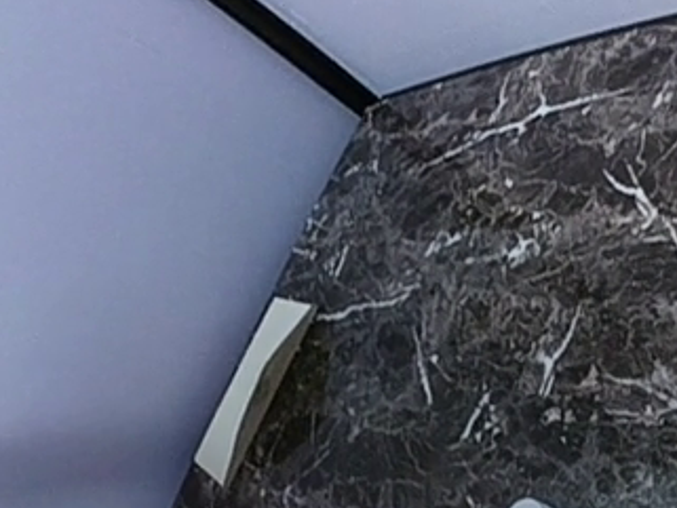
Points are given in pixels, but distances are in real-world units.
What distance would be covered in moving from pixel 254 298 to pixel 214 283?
5.9 centimetres

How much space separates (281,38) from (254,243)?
0.911 feet

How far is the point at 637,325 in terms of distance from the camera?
1.444 feet

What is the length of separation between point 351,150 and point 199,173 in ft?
0.654

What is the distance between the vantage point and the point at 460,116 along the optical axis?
765 millimetres

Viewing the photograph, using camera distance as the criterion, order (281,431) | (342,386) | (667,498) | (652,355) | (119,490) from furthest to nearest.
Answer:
1. (119,490)
2. (281,431)
3. (342,386)
4. (652,355)
5. (667,498)

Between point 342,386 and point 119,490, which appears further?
point 119,490

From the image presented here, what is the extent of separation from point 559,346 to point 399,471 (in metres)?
0.161

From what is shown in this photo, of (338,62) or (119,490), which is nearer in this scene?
(119,490)

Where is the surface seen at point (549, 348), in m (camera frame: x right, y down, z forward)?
(0.148, 0.066, 0.490)

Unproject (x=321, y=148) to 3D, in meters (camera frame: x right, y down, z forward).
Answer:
(-0.024, -0.146, 1.001)

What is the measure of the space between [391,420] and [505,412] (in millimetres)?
121

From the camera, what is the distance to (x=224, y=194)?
3.023 ft

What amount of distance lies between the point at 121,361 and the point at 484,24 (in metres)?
0.568

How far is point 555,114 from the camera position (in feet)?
2.086

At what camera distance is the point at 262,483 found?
0.684 m

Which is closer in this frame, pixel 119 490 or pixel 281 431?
pixel 281 431

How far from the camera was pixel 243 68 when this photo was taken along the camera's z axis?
941 mm

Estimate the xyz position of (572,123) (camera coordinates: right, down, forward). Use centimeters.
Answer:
(20.3, -11.8, 60.8)

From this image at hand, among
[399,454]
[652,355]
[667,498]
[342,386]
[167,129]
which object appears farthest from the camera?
[167,129]

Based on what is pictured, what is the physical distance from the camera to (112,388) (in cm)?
82.8

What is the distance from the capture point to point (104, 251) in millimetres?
834

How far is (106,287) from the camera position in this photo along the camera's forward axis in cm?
83.3
